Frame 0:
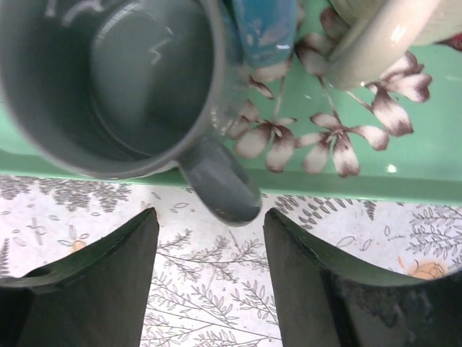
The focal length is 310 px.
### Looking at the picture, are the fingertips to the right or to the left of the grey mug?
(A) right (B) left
(A) right

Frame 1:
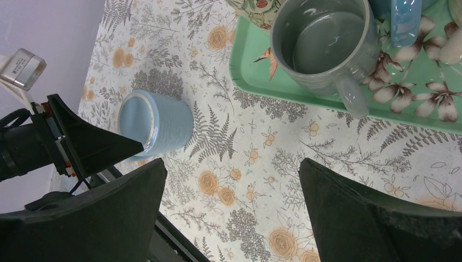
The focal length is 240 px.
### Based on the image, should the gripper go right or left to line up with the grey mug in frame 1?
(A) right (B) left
(A) right

